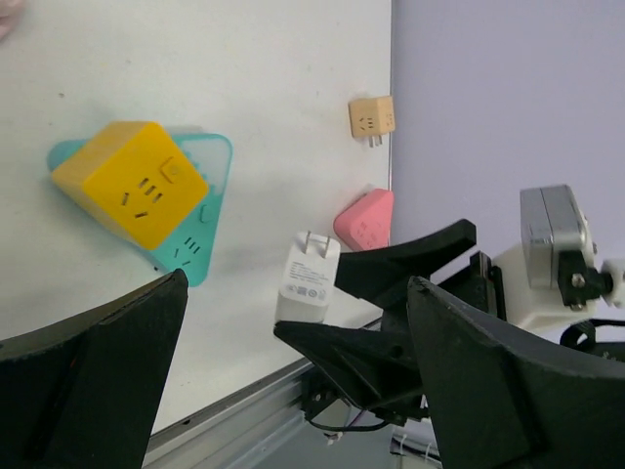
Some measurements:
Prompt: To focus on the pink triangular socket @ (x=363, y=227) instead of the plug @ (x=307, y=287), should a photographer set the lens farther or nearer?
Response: Farther.

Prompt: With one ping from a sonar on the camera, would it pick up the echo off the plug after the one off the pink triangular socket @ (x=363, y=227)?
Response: No.

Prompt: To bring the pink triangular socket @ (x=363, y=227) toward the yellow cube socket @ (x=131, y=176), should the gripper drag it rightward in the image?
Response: No.

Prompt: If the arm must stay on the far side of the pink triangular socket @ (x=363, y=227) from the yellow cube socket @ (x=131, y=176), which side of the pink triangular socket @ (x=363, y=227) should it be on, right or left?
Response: Right.

